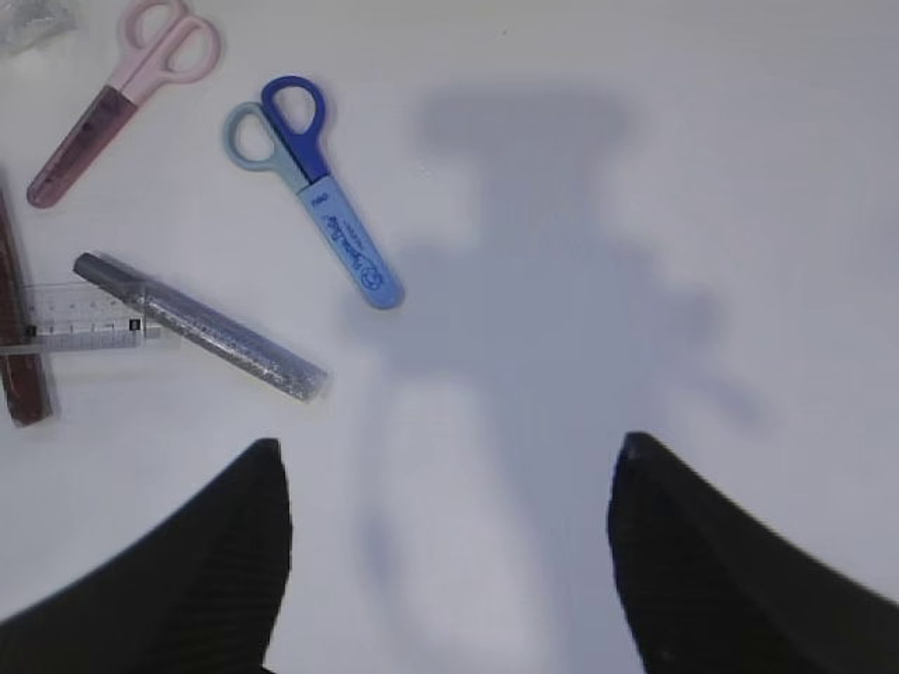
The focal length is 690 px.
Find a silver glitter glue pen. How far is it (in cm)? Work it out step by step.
Position in the image: (197, 326)
Edge pixels: (77, 257), (320, 389)
Size in pixels = √((320 - 77)² + (389 - 257)²) = 277 px
True size ≈ 13.1 cm
Depth = focal length · true size / size in pixels = 690 · 13.1 / 277 = 32.6 cm
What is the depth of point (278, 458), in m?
0.11
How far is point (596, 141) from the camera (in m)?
0.32
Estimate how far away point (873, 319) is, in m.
0.30
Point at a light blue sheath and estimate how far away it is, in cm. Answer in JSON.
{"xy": [316, 190], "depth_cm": 32.2}
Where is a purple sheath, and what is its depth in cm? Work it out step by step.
Position in the image: (120, 98)
Edge pixels: (38, 207), (123, 94)
Size in pixels = √((123 - 38)² + (207 - 94)²) = 141 px
True size ≈ 6.9 cm
Depth = focal length · true size / size in pixels = 690 · 6.9 / 141 = 33.8 cm
